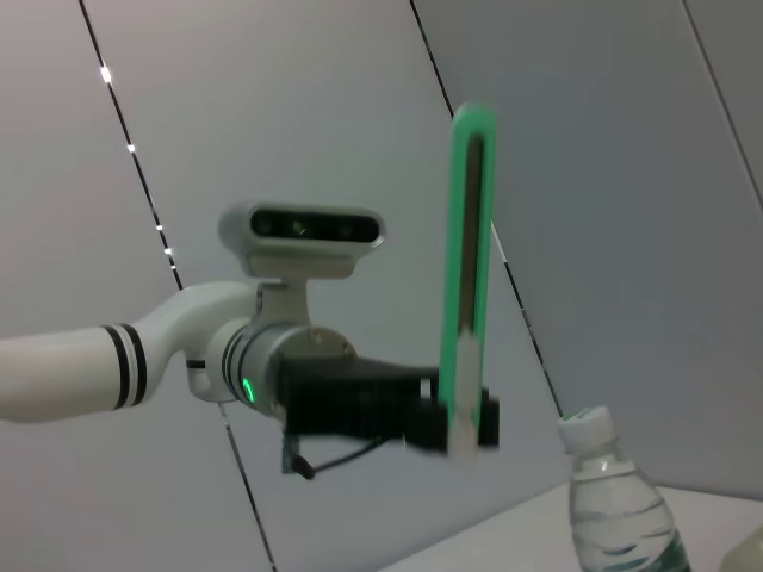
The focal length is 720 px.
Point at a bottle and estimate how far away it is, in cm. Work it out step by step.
Location: (621, 518)
Edge pixels: (570, 512), (651, 485)
Size in pixels = sqrt((651 - 570)**2 + (512 - 485)**2) = 85 px
Physical size ~ 4.9 cm
Depth = focal length * physical size / size in pixels = 720 * 4.9 / 85 = 41.5 cm
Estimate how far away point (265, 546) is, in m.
0.83
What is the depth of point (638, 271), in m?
0.74
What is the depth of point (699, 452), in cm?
73.5
